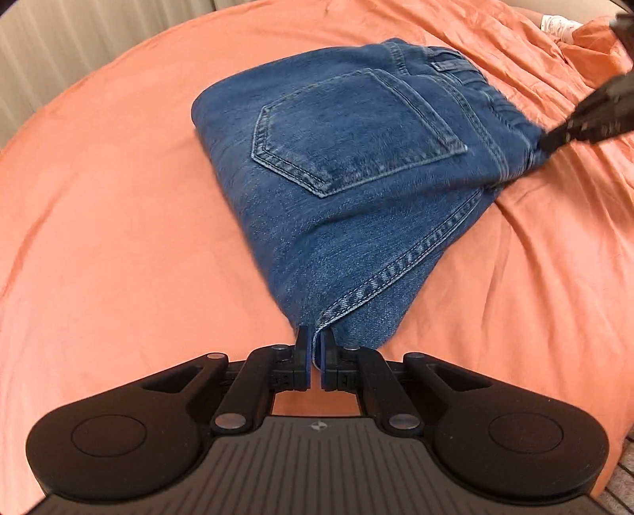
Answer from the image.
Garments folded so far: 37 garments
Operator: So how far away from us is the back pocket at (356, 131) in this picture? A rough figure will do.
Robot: Approx. 17cm.
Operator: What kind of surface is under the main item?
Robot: Wrinkled orange fabric
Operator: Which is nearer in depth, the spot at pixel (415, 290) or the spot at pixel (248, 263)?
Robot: The spot at pixel (415, 290).
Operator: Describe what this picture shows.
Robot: A black gripper pinches one end of a folded pair of blue jeans lying on orange fabric, while another dark gripper reaches in from the right.
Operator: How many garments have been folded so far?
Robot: 37 garments
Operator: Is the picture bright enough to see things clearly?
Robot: Yes, it is brightly lit and the main items are clear.
